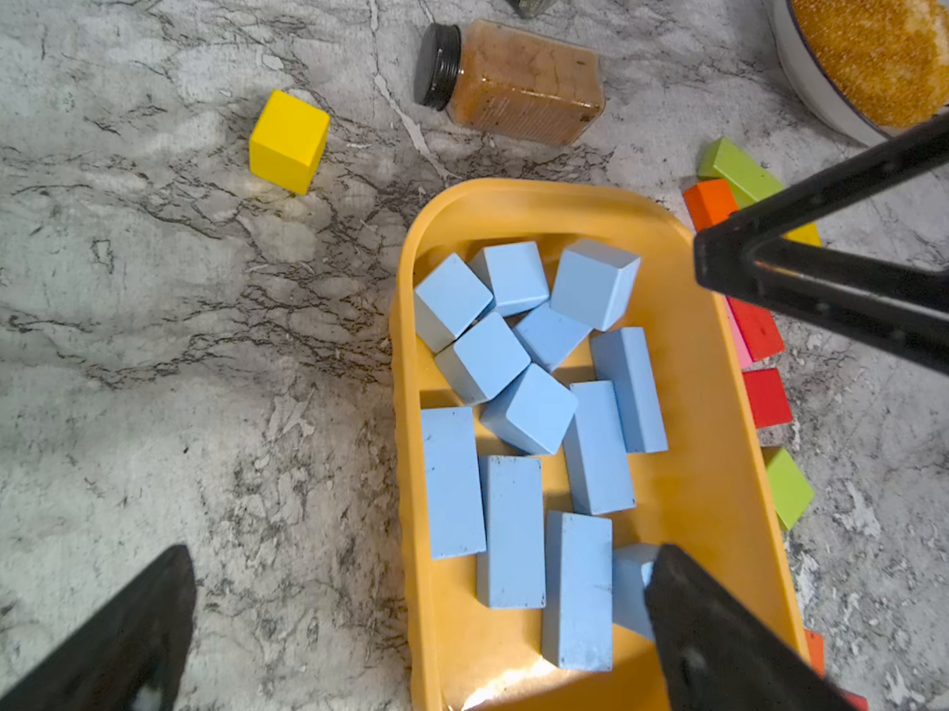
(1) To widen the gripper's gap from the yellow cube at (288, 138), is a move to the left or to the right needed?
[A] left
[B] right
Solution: [B]
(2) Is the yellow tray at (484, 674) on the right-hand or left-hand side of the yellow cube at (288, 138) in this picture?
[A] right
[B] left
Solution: [A]
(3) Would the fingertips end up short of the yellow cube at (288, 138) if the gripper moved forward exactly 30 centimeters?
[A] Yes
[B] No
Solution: [B]
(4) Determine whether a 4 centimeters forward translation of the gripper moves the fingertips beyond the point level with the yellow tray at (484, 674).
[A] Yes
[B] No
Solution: [B]
